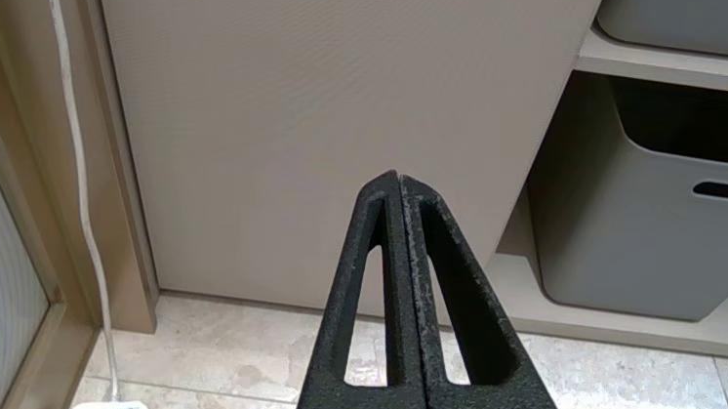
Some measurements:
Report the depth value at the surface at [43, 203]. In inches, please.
Close to 24.8 inches.
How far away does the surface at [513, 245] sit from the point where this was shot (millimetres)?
Around 953 millimetres.
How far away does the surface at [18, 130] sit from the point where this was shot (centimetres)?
Its depth is about 56.5 centimetres.
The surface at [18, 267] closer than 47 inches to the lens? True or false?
true
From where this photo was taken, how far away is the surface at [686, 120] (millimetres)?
It's roughly 914 millimetres from the lens.
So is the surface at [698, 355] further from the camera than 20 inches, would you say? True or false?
true
